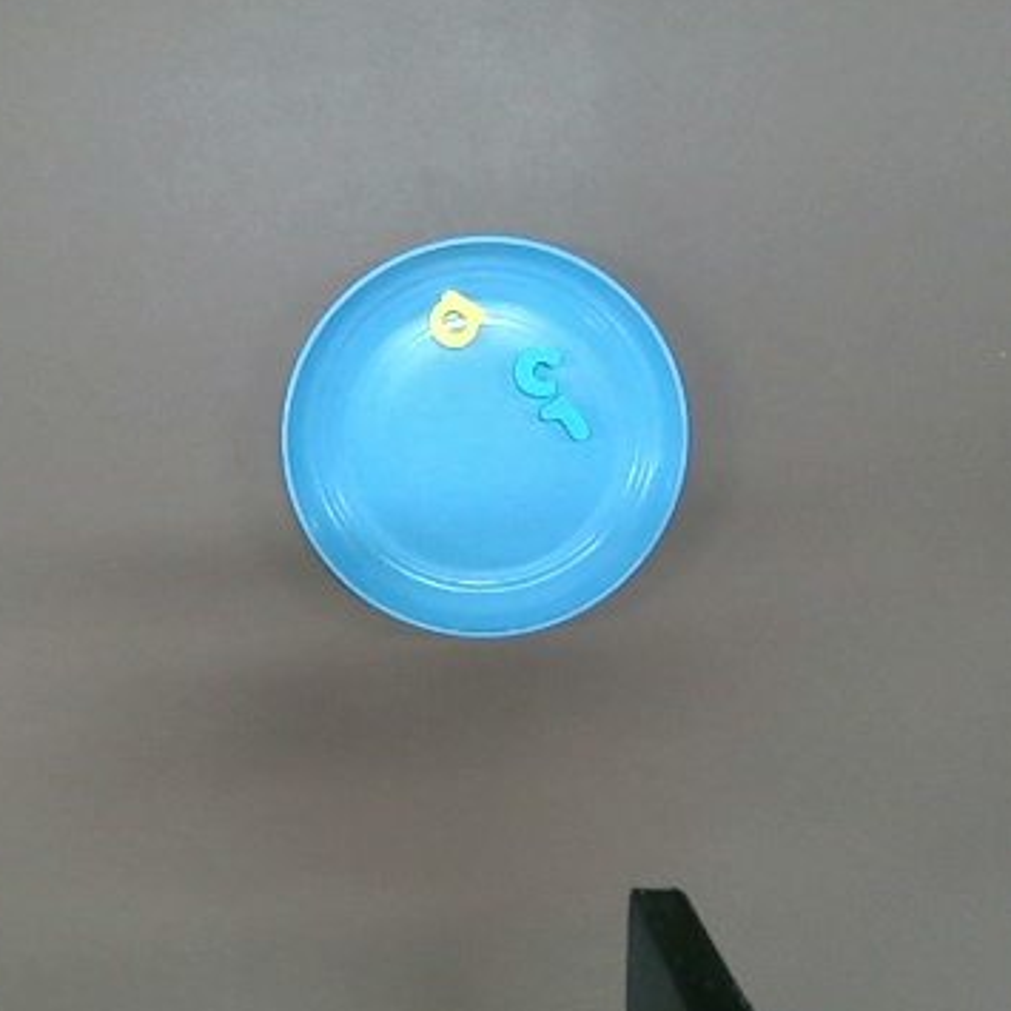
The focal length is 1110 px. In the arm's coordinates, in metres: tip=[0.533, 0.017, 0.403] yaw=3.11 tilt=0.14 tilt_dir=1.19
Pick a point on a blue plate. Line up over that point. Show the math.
Blue plate: at (485, 400)
Going straight down, the gripper lands at: (393, 447)
Error right in the picture: about 0.046 m
Error up in the picture: about 0.023 m
Picture right, in the arm's axes = (cos(yaw), sin(yaw)) = (cos(3.11), sin(3.11)) = (-1.000, 0.032)
Picture up, in the arm's axes = (-sin(yaw), cos(yaw)) = (-0.032, -1.000)
Move = error right * picture right + error up * picture up = 0.046 * (-1.000, 0.032) + 0.023 * (-0.032, -1.000) = (-0.047, -0.022) m
Goal = tip + move = (0.533, 0.017) + (-0.047, -0.022) = (0.486, -0.005) m
Length of the move = sqrt((-0.047)^2 + (-0.022)^2) = 0.052 m
Already lined up (within 0.02 m)? 0.052 >= 0.02, so no
